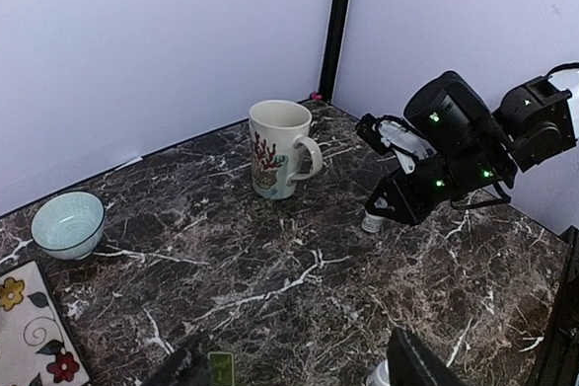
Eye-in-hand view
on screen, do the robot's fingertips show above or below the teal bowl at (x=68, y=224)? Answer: Below.
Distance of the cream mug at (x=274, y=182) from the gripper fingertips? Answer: 43.2 centimetres.
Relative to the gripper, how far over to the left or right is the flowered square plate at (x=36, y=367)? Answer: 28.8 centimetres to the left.
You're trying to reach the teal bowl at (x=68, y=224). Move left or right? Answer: Left.
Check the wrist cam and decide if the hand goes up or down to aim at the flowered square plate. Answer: Down.
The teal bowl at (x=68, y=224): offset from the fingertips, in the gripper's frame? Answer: 32.3 centimetres to the left, 14.5 centimetres down, 27.4 centimetres forward.
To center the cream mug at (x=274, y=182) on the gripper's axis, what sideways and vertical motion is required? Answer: 3.4 centimetres to the left, 14.0 centimetres down.
